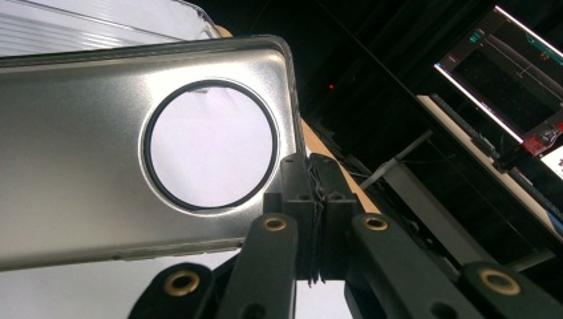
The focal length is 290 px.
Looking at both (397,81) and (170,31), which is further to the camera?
(397,81)

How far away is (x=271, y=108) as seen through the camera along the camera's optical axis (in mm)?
100

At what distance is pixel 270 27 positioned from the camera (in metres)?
1.525

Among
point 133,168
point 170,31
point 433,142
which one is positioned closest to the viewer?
point 133,168

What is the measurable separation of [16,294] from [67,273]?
0.078 feet

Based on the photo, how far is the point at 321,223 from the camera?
76mm

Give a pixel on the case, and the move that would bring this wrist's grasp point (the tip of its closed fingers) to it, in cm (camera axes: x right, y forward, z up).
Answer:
(80, 153), offset (-7.6, -1.6, 0.9)

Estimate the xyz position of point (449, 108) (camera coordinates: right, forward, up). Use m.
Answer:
(0.789, 1.344, 0.239)

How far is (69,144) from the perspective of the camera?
9.5 cm

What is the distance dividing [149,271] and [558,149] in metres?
1.659

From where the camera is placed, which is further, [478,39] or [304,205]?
[478,39]

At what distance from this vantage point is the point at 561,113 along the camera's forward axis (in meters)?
1.231

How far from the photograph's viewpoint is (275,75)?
98 mm

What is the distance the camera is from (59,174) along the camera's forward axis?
9.7 centimetres

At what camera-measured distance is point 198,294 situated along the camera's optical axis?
0.050m

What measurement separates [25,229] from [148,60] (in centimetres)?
7.4

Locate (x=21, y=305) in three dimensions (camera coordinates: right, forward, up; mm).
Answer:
(-146, 162, -82)

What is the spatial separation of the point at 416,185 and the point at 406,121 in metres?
0.494
